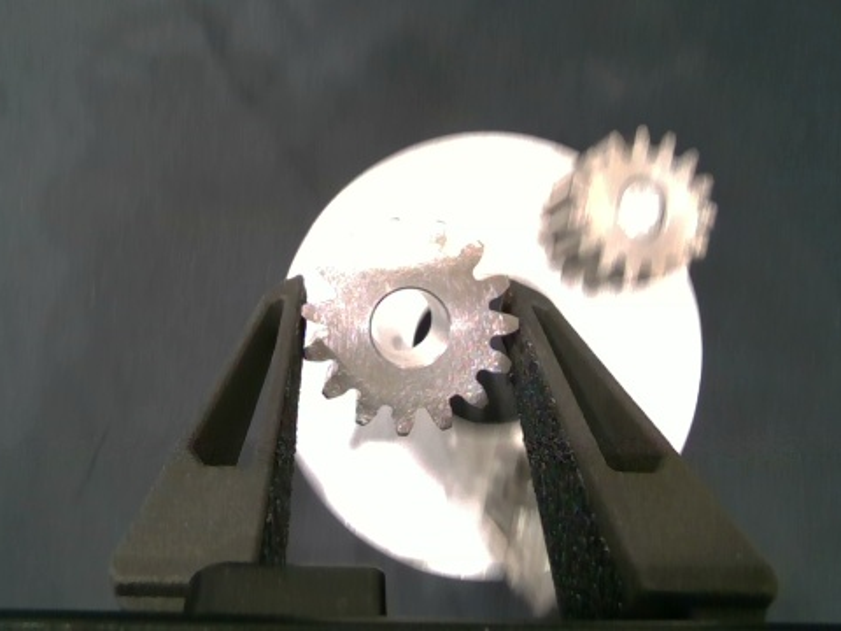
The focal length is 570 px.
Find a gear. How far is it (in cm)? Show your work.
Position in the image: (629, 211)
Edge pixels: (599, 145), (655, 275)
Span in the image = √((655 - 599)² + (275 - 145)²) = 142 px
Real span ≈ 4.0 cm
Distance = focal length × real span / span in the image = 570 × 4.0 / 142 = 16.1 cm
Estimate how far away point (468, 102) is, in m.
0.19
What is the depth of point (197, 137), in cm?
18.9
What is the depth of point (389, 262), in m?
0.11
